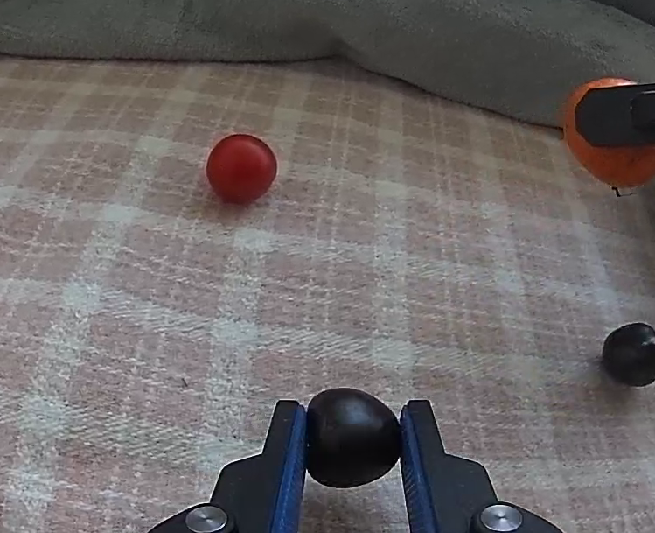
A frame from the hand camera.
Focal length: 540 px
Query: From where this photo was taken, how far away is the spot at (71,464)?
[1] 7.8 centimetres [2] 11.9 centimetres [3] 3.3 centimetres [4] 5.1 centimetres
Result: [2]
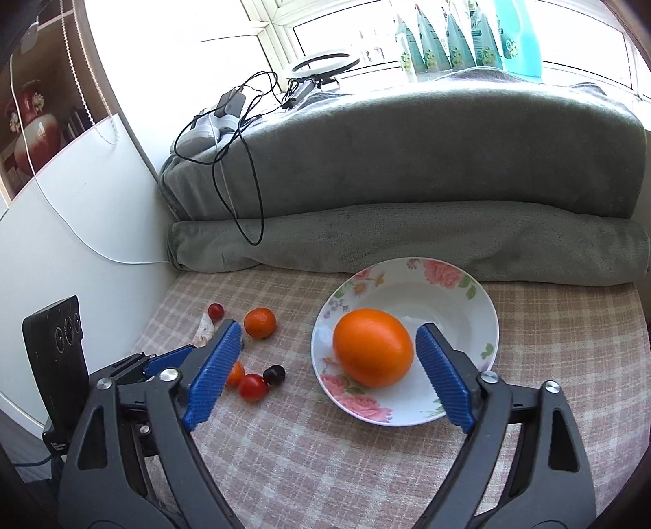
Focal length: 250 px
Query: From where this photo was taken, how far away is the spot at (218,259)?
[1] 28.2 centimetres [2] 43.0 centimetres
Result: [2]
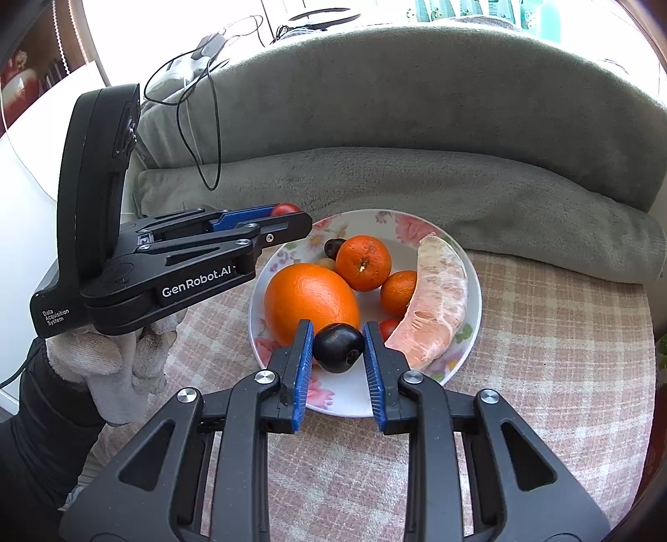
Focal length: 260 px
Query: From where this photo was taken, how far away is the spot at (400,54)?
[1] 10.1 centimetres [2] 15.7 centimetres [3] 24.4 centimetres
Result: [2]
